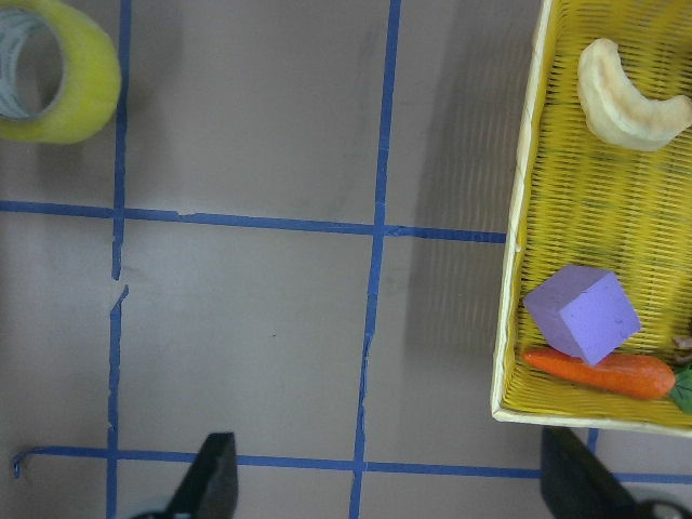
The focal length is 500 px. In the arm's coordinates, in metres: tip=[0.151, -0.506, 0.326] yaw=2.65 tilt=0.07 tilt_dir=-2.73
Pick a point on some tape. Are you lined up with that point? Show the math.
Tape: pixel (82, 105)
Where the gripper would land: (348, 306)
Offset right in the image ~ -0.203 m
Offset up in the image ~ 0.172 m
Image right, in the arm's axes = (cos(yaw), sin(yaw)) = (cos(2.65), sin(2.65)) = (-0.882, 0.472)
Image up, in the arm's axes = (-sin(yaw), cos(yaw)) = (-0.472, -0.882)
Move = offset right * image right + offset up * image up = -0.203 * (-0.882, 0.472) + 0.172 * (-0.472, -0.882) = (0.098, -0.248) m
Target = tip + move = (0.151, -0.506) + (0.098, -0.248) = (0.249, -0.754) m
Distance to move = sqrt(0.098**2 + (-0.248)**2) = 0.267 m
Lined up (within 0.02 m)? 0.267 >= 0.02, so no
